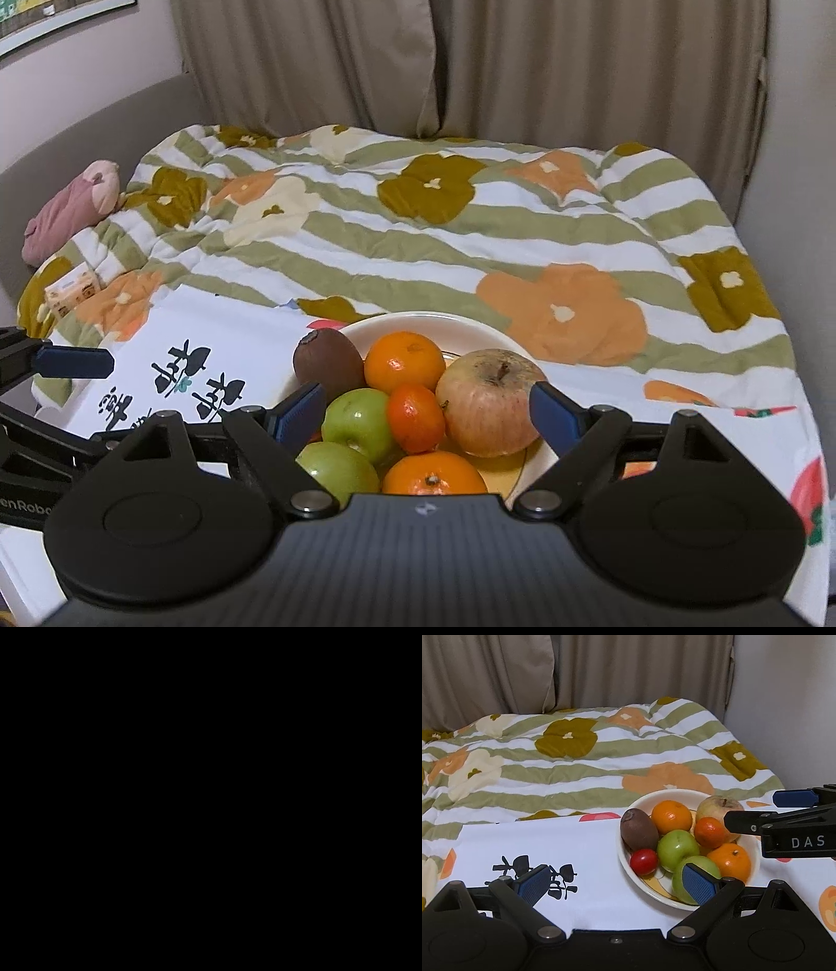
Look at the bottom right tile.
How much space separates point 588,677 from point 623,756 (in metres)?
0.635

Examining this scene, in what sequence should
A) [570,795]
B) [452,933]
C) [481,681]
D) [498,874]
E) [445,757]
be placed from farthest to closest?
[481,681]
[445,757]
[570,795]
[498,874]
[452,933]

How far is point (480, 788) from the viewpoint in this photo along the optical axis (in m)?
0.661

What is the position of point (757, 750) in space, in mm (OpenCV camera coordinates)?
(712, -296, 1087)

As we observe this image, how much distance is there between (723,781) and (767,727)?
0.568 meters

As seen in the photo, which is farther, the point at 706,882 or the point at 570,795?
the point at 570,795

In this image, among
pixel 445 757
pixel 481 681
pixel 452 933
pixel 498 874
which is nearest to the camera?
pixel 452 933

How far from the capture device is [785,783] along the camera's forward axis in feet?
2.987

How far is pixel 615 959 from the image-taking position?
1.92 inches

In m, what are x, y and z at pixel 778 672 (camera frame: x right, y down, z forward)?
(0.728, -0.635, 0.777)

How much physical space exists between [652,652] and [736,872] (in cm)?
123.7

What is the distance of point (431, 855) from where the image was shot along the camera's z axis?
46.3 cm

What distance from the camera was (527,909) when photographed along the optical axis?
6.9 centimetres

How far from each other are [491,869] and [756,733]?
4.262 feet

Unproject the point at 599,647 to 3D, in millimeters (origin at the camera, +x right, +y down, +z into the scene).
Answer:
(-140, -830, 990)

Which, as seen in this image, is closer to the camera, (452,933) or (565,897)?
(452,933)

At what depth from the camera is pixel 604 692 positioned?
3.896ft

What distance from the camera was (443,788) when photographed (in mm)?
653

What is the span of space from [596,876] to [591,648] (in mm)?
1161

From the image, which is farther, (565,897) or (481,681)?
(481,681)

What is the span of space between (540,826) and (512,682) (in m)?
1.011

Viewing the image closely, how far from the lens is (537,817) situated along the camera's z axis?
60.8cm

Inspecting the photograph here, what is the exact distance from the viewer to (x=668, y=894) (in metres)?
0.256
